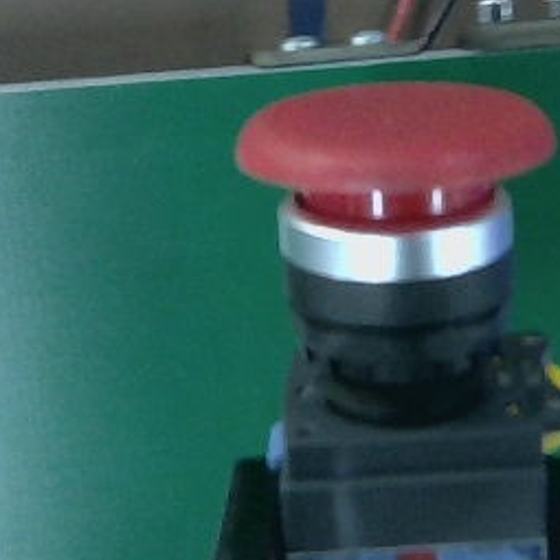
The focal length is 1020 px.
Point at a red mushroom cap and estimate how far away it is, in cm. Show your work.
Location: (394, 135)
Edges: (240, 138), (554, 152)
Size in pixels = sqrt((554 - 240)^2 + (152 - 138)^2) = 314 px
Physical size ≈ 4.3 cm
Distance from the camera = focal length * physical size / size in pixels = 1020 * 4.3 / 314 = 14.0 cm
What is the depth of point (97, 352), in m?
0.213
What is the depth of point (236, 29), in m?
0.274
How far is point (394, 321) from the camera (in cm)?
13.1
